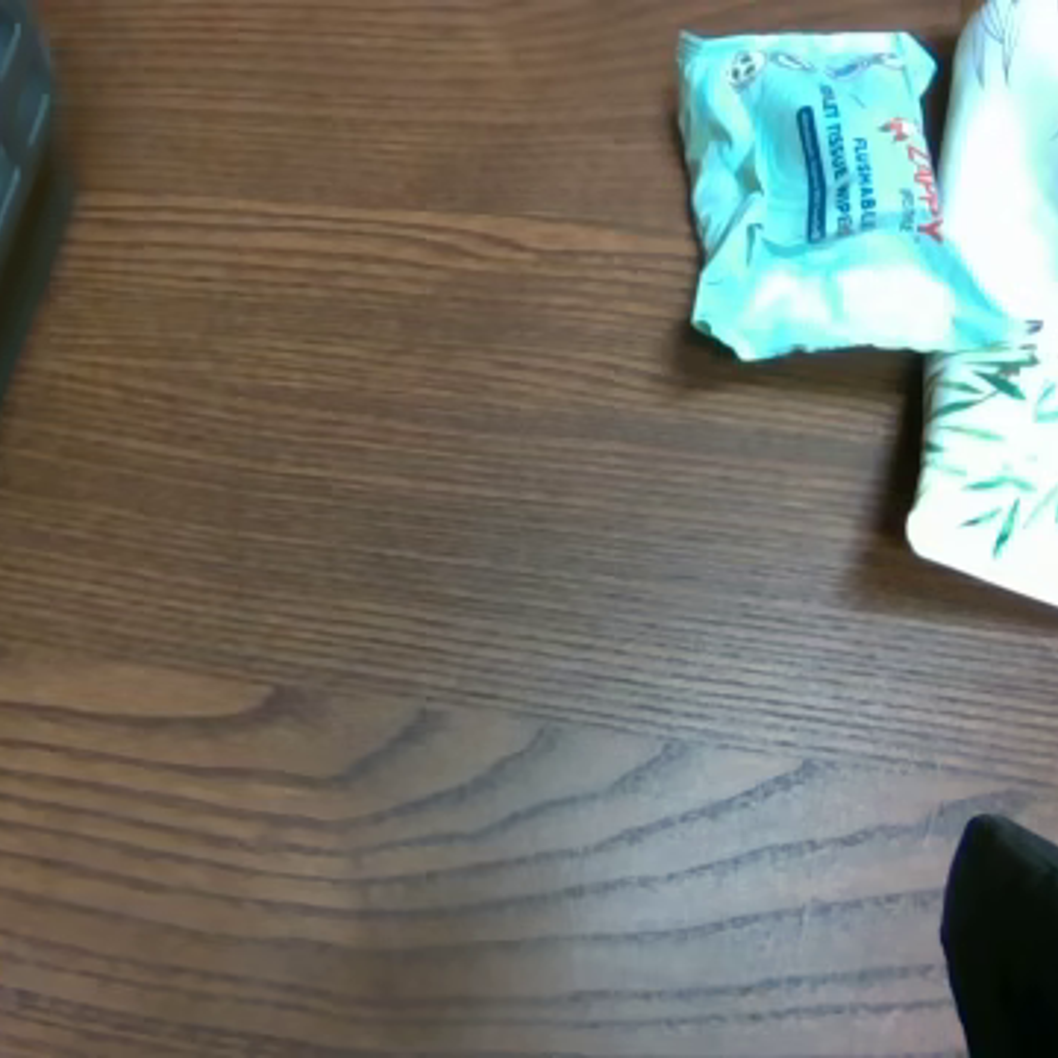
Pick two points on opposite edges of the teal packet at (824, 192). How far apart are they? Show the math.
True span ≈ 6.8 cm
Endpoints: (691, 199), (935, 188)
Apparent span = √((935 - 691)² + (199 - 188)²) = 244 px
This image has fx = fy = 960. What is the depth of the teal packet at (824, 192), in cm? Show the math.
Depth = focal length × true span / apparent span = 960 × 6.8 / 244 = 26.8 cm
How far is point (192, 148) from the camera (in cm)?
33.2
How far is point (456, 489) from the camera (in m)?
0.269
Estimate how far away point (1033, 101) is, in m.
0.262
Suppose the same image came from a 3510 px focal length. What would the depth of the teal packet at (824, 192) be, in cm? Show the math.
Depth = focal length × true span / apparent span = 3510 × 6.8 / 244 = 97.8 cm
